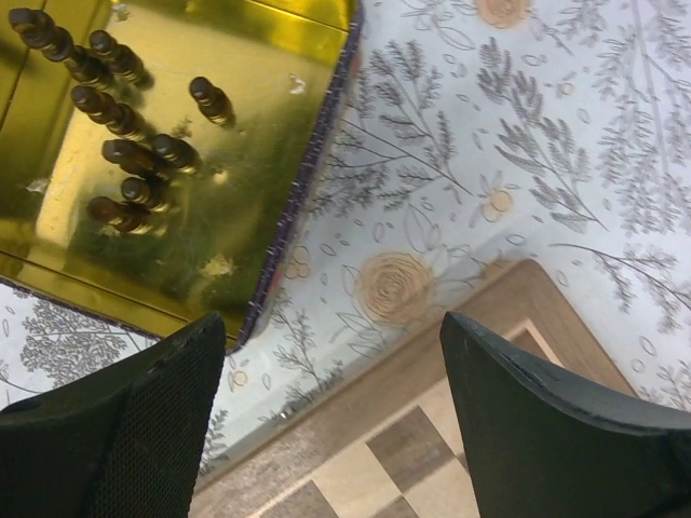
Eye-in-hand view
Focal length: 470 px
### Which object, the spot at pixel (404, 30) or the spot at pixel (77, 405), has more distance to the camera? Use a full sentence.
Given the spot at pixel (404, 30) and the spot at pixel (77, 405), the farther one from the lens is the spot at pixel (404, 30).

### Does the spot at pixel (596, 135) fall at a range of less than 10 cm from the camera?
nope

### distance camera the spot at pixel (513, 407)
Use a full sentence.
The distance from the camera to the spot at pixel (513, 407) is 8.9 cm.

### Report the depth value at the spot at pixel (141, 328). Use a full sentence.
The camera sees the spot at pixel (141, 328) at a depth of 19.3 cm.

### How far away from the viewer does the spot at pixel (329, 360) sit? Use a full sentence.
The camera sees the spot at pixel (329, 360) at a depth of 24.2 cm.

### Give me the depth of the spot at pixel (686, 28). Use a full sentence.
The spot at pixel (686, 28) is at a depth of 24.0 cm.

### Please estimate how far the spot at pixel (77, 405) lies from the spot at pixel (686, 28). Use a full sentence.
Taking depth into account, the spot at pixel (77, 405) and the spot at pixel (686, 28) are 30.8 cm apart.

